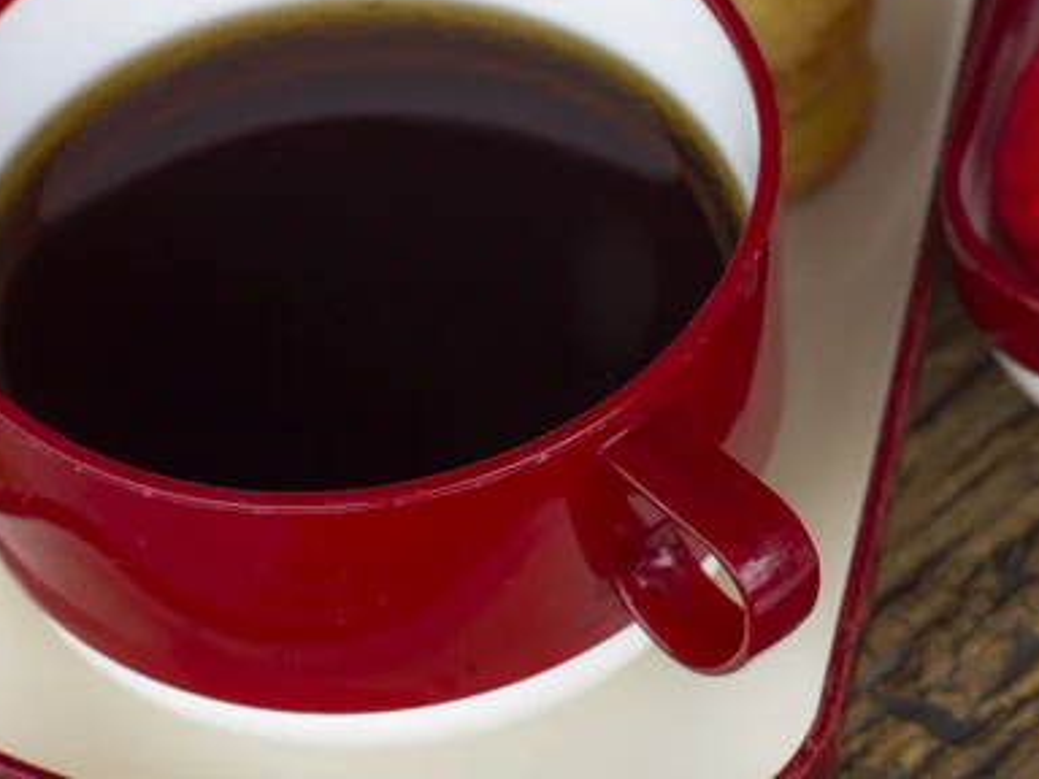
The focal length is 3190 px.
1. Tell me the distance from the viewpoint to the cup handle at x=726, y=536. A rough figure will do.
approximately 29 centimeters
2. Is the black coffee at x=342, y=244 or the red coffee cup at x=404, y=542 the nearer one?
the red coffee cup
